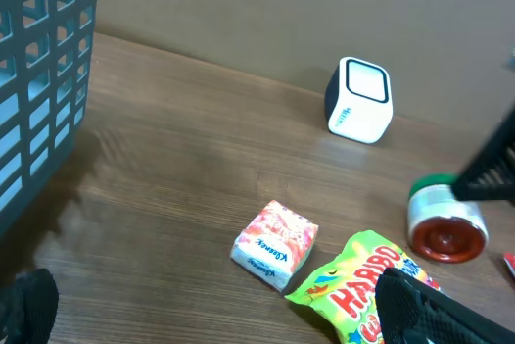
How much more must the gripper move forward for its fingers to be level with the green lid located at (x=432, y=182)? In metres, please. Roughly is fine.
0.24 m from the fingertips.
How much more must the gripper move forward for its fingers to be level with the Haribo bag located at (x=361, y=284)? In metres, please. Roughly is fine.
0.12 m from the fingertips.
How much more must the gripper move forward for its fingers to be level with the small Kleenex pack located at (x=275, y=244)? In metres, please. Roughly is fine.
0.14 m from the fingertips.
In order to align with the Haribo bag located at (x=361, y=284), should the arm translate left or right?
Going by the photo, right.
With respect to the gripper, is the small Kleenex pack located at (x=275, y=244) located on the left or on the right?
Right.
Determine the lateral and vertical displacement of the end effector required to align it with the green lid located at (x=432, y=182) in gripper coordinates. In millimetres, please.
To center the green lid located at (x=432, y=182) on the tool axis, the gripper moves 232 mm to the right and 89 mm down.
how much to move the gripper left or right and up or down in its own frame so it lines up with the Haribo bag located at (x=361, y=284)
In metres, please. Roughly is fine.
To line the gripper up with the Haribo bag located at (x=361, y=284) in its own frame, it should move 0.12 m to the right and 0.12 m down.
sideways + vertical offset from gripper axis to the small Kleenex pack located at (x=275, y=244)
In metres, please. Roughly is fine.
Shift 0.05 m to the right and 0.10 m down.
